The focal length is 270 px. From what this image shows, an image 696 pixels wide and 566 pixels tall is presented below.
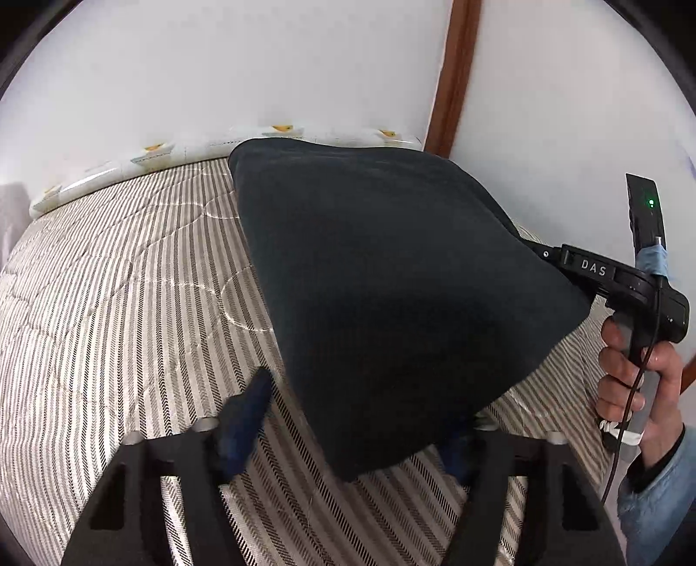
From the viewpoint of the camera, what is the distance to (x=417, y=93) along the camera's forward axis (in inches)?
20.63

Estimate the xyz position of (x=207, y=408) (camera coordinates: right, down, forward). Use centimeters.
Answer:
(-8.8, 6.9, 14.4)

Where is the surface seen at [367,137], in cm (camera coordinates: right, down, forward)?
(4.4, -37.0, 55.4)

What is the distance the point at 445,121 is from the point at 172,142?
651mm

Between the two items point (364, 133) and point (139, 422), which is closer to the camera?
point (139, 422)

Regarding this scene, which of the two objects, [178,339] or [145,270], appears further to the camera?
[145,270]

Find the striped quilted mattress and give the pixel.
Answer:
(109,304)

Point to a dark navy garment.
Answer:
[392, 278]

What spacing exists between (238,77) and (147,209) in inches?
11.55

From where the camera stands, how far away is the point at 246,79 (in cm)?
35.6

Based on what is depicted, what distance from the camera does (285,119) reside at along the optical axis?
1.483ft

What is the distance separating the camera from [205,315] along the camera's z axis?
193mm

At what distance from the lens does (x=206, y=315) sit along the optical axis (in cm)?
19.3

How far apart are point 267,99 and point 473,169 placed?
1.723ft

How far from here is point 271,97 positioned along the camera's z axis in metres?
0.41

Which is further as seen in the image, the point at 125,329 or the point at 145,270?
the point at 145,270

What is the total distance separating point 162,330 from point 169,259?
0.09m

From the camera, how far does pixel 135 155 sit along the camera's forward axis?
339 millimetres

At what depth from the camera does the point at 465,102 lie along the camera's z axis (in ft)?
1.75
